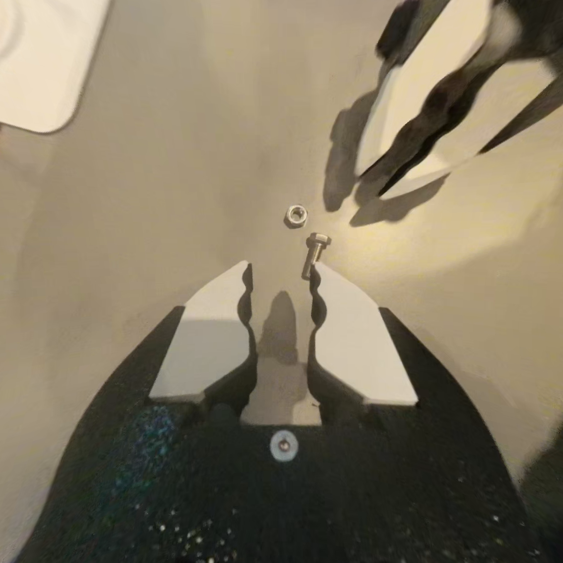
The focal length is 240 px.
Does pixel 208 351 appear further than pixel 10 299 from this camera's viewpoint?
No

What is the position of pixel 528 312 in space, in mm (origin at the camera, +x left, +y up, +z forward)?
(-205, -26, 196)

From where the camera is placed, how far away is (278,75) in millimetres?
213

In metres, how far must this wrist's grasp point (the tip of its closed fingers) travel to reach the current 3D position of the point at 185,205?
0.13

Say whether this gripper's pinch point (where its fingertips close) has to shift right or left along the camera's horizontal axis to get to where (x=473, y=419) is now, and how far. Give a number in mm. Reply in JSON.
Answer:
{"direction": "right", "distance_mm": 47}

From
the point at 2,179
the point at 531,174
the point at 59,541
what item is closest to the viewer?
the point at 59,541

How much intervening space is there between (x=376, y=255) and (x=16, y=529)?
395mm

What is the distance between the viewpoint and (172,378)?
0.219ft

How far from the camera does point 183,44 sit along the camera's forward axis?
21.7 centimetres

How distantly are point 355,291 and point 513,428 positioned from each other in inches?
8.42

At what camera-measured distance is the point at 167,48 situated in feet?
0.71

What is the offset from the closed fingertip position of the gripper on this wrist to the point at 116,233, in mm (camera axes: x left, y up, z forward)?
(151, 34, 71)

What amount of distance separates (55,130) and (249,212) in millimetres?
196

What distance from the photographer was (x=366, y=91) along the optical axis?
0.21 meters

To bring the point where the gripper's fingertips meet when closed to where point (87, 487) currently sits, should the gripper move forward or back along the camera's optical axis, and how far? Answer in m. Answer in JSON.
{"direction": "back", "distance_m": 0.097}

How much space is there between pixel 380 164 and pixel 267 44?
151mm

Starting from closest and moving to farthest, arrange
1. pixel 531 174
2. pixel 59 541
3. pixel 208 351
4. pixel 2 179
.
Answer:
pixel 59 541
pixel 208 351
pixel 531 174
pixel 2 179

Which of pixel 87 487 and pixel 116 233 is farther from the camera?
pixel 116 233

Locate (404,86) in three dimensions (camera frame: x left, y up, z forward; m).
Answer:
(-0.068, 0.107, 0.130)

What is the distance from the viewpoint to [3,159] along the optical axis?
22.2 centimetres

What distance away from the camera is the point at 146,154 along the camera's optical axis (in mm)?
216

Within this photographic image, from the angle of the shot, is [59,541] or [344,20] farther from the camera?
[344,20]

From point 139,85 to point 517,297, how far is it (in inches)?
15.03

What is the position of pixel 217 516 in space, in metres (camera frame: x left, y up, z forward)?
(0.011, -0.040, 0.041)

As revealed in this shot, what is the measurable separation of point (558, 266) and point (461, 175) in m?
0.11

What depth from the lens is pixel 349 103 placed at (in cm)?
20.9

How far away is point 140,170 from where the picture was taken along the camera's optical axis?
0.22 m
